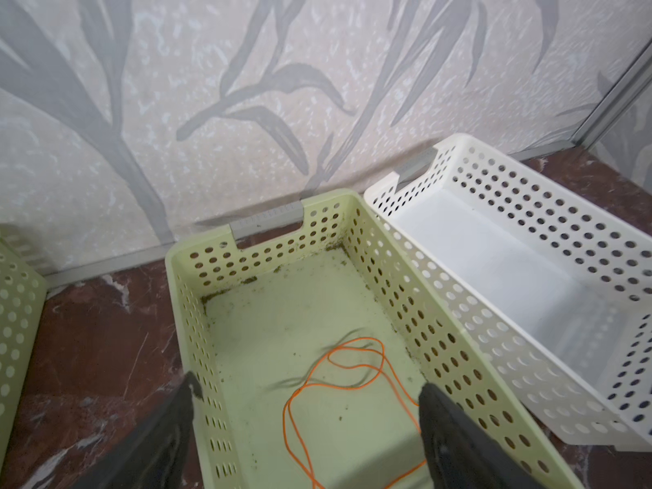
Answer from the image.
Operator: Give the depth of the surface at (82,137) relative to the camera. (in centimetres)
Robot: roughly 24.3 centimetres
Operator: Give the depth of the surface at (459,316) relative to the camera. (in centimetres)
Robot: roughly 28.8 centimetres
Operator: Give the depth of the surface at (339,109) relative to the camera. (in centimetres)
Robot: roughly 34.1 centimetres
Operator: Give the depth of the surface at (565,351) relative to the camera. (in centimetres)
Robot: roughly 31.9 centimetres
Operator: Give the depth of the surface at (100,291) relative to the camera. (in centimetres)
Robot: roughly 30.3 centimetres
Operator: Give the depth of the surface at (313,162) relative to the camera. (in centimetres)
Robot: roughly 38.4 centimetres
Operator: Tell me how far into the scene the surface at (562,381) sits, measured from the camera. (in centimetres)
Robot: roughly 23.4 centimetres
